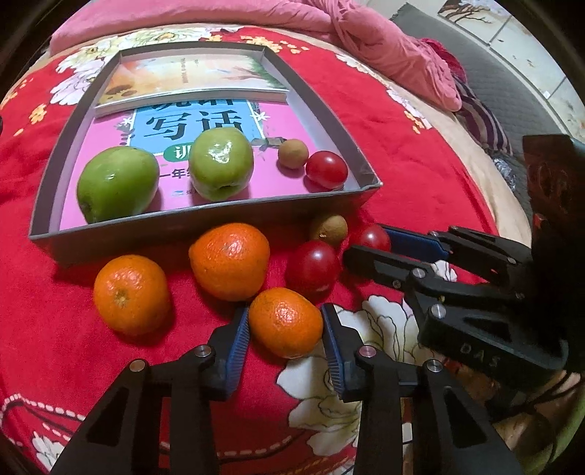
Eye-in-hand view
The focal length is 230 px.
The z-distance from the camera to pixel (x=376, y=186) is 0.144 m.
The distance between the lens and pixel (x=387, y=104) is 0.299 m.
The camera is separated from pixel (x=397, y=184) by 0.211 m.
